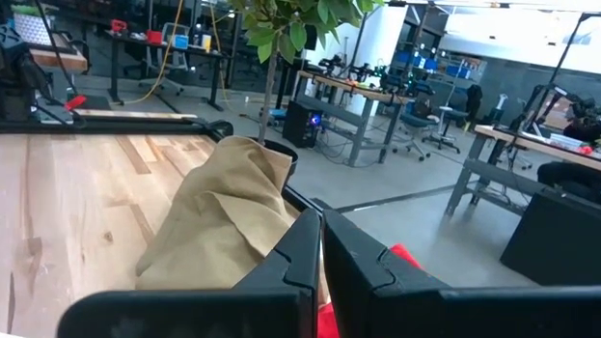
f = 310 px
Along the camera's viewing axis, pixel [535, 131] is 2529 mm out.
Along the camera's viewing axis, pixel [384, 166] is 3715 mm out.
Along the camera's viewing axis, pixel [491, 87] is 4549 mm out.
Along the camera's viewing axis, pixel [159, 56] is 4201 mm out.
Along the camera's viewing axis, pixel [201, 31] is 4085 mm out.
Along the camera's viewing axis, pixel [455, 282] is 1896 mm out.
